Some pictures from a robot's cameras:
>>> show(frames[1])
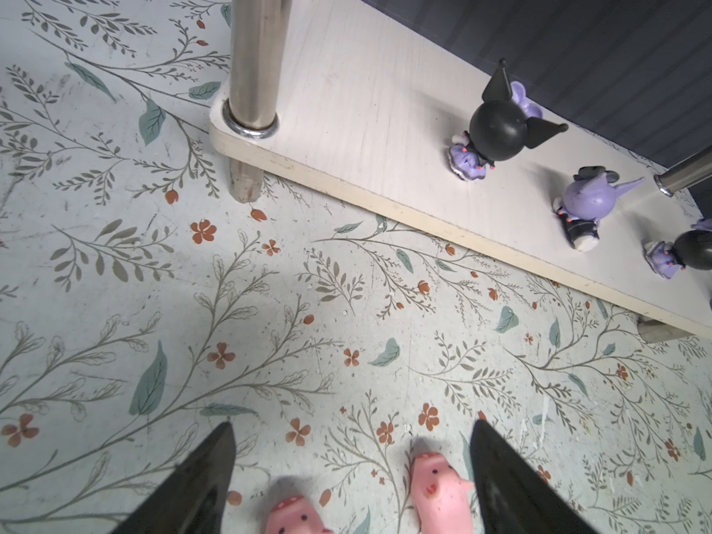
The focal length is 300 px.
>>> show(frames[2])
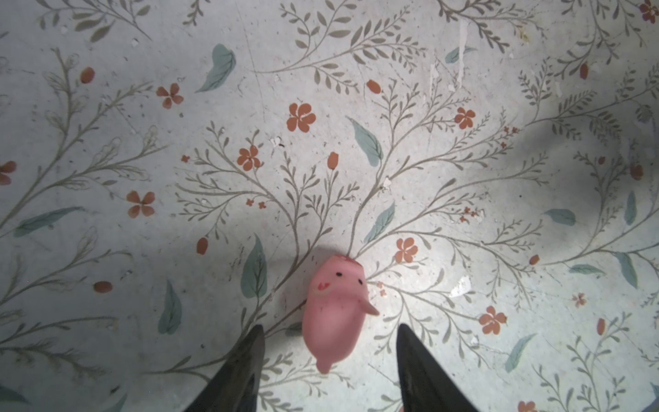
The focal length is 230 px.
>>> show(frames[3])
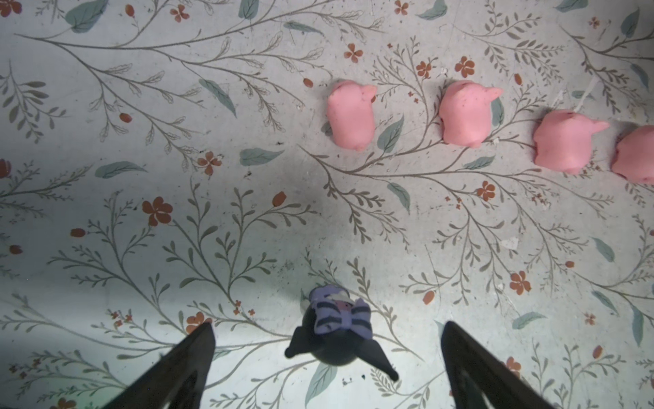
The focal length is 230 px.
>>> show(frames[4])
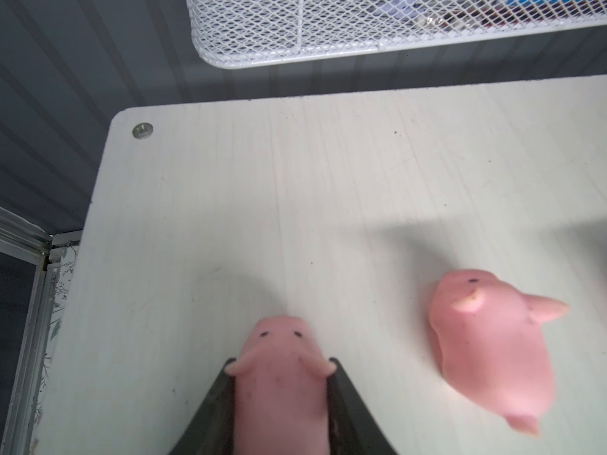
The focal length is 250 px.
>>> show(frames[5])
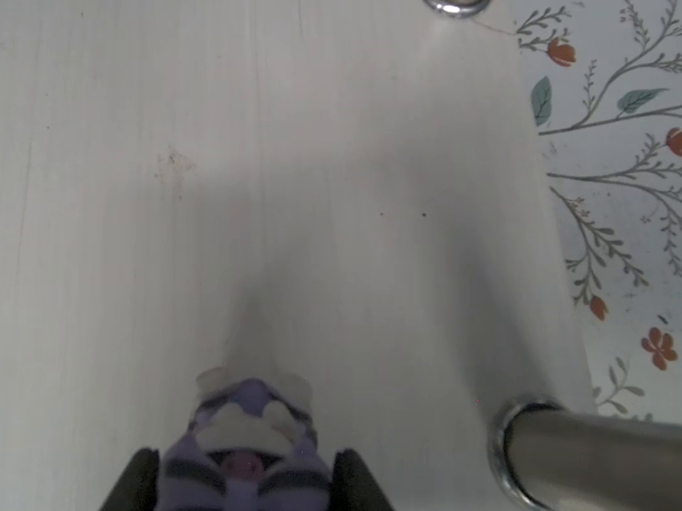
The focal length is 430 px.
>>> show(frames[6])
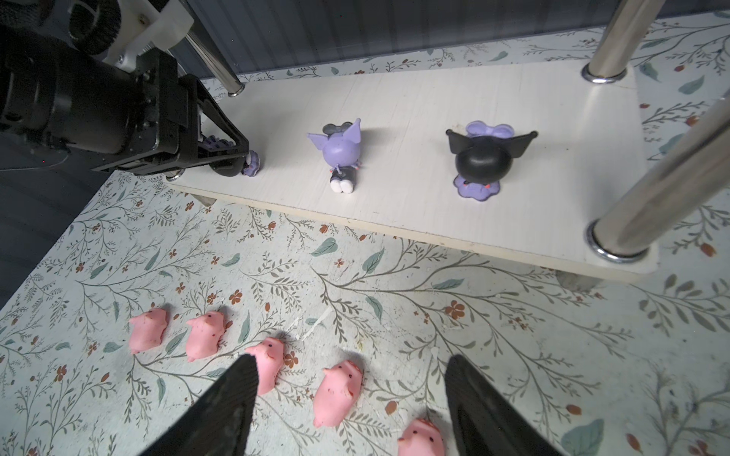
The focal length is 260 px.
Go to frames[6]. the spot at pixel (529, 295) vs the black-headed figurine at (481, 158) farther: spot at pixel (529, 295)
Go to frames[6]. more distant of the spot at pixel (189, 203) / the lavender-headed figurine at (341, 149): spot at pixel (189, 203)
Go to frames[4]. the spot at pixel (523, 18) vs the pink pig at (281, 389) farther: spot at pixel (523, 18)
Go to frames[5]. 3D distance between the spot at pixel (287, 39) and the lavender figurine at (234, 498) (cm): 14
